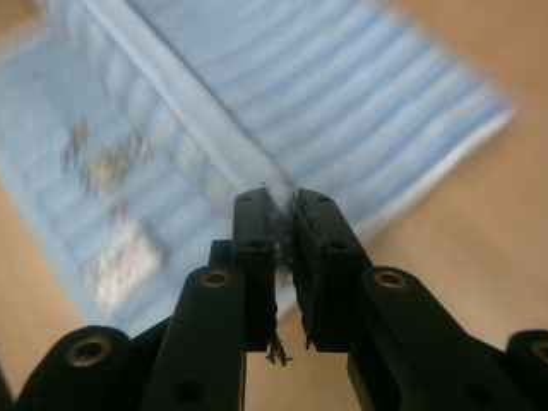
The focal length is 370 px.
Operator: From the camera, how far is the spot at pixel (136, 273) in cm?
Robot: ~20.3cm
Operator: Find the distance between the spot at pixel (488, 245) and the camera. In cm, please.
Robot: ~21.9cm
Operator: What's the distance to the spot at pixel (166, 201) from the camera position in cm?
Robot: ~21.7cm
Operator: Which is the more distant of the spot at pixel (53, 221) and the spot at pixel (33, 81)?
Robot: the spot at pixel (33, 81)
Operator: Let me check the distance from the spot at pixel (488, 245) to the spot at pixel (166, 201). In cm, please.
Robot: ~18.6cm
Operator: Judging from the image, how far is the spot at pixel (53, 221) from the spot at pixel (418, 144) in cm?
Robot: ~22.8cm
Operator: depth check: the spot at pixel (418, 144) beyond the spot at pixel (233, 288)? True or false?
Robot: true
